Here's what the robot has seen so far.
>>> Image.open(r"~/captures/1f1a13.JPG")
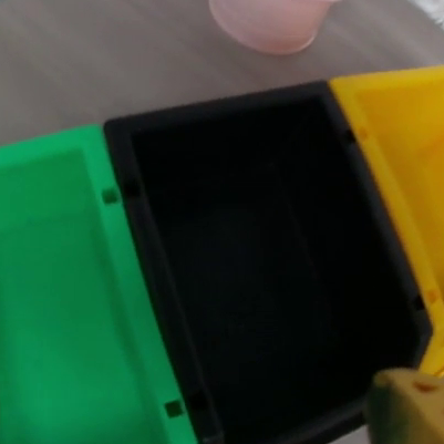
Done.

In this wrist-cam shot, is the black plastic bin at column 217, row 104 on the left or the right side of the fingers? Right!
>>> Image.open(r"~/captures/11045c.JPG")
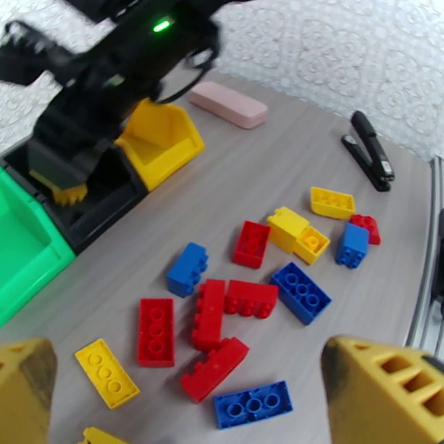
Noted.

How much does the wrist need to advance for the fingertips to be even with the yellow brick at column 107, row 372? Approx. 9.1 cm.
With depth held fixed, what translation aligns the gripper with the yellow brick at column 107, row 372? 7.0 cm to the left and 15.6 cm down.
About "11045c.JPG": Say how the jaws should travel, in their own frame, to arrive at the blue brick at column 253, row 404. Shift 5.9 cm to the right, 15.9 cm down and 5.8 cm forward.
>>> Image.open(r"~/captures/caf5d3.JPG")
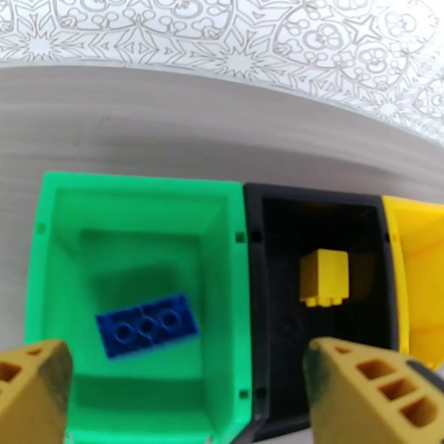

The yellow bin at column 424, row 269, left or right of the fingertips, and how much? I'd say 25.8 cm to the right.
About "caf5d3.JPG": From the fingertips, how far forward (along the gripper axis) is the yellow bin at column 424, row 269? The yellow bin at column 424, row 269: 12.5 cm.
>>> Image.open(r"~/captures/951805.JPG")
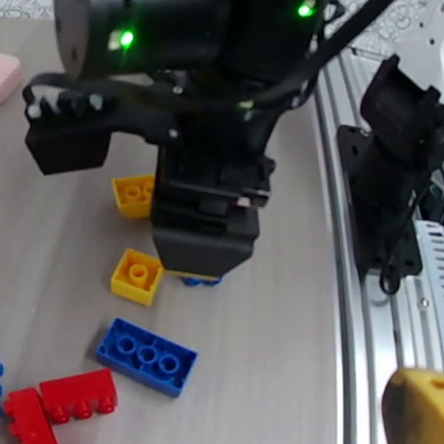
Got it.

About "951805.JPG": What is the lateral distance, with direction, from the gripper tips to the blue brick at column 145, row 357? Roughly 1.9 cm to the left for the blue brick at column 145, row 357.
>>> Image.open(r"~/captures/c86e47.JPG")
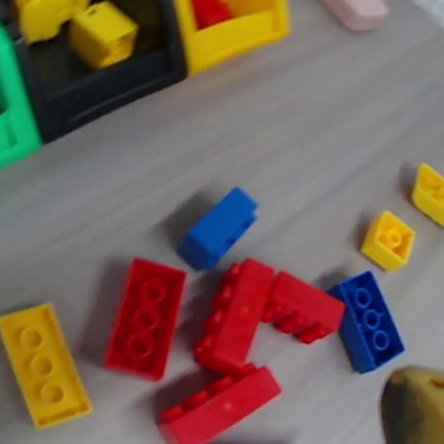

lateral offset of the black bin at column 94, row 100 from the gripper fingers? Looks like 4.9 cm to the left.
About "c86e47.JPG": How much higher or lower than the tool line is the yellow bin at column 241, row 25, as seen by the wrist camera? Target offset 3.3 cm up.
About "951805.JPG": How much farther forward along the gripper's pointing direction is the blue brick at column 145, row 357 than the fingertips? About 15.8 cm, forward only.
